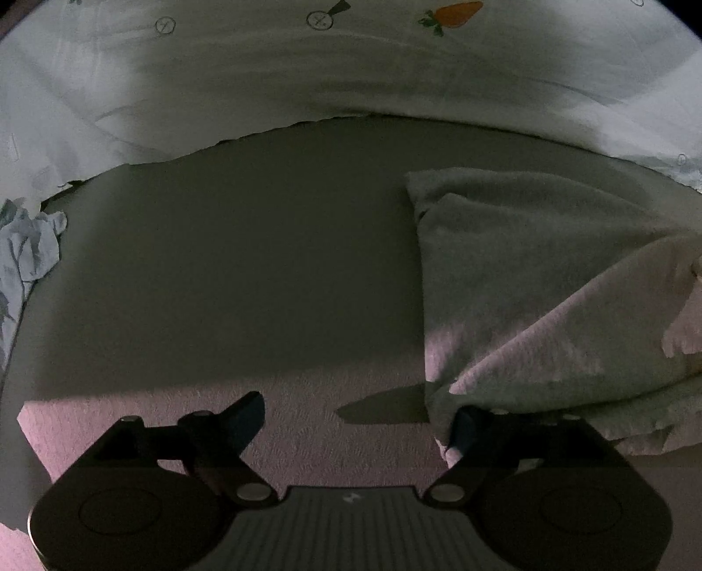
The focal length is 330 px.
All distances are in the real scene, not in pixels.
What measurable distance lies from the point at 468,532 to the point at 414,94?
0.41 meters

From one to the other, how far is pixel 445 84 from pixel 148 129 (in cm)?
37.3

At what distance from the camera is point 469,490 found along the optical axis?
2.31 inches

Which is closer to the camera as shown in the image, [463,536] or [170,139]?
[463,536]

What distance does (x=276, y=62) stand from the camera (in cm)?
28.7

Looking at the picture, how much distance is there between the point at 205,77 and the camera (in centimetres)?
29.1

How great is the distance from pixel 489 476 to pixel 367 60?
0.39 m

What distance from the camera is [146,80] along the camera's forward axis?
0.28 metres

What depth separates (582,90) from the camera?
0.30m

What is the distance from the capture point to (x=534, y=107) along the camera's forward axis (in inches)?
12.37

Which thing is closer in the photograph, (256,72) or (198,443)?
(198,443)

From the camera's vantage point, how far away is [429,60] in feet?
0.91

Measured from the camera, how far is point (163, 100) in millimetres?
301

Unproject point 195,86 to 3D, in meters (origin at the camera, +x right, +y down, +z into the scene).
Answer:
(-0.191, -0.279, 0.298)

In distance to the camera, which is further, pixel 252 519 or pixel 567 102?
pixel 567 102

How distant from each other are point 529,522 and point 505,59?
43.8cm

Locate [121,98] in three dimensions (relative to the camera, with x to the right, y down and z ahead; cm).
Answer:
(-30.5, -28.7, 28.3)
